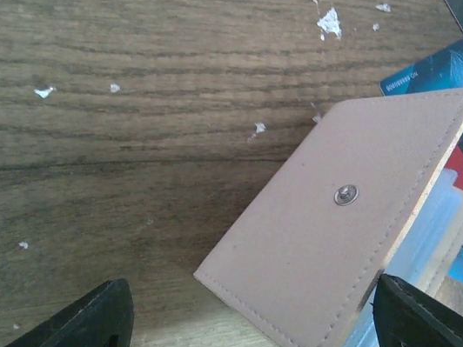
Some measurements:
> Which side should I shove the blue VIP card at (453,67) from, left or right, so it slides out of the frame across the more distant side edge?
right
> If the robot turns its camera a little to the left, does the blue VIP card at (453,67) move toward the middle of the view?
no
